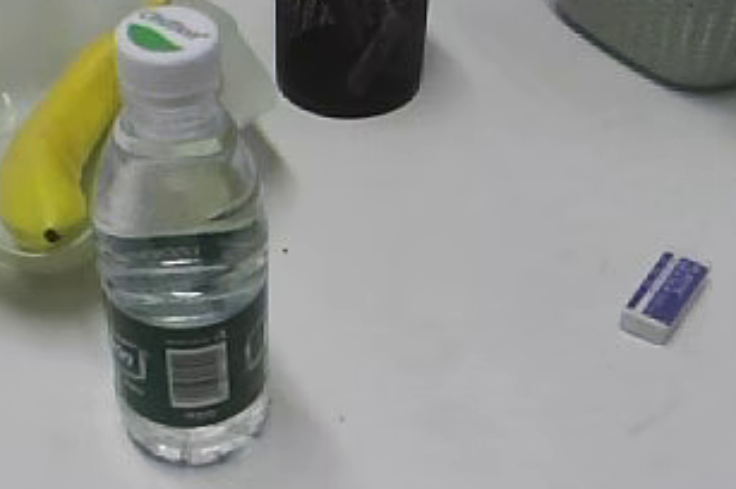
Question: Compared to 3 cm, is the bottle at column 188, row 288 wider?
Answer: Yes

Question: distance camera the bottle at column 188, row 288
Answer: 37.4 cm

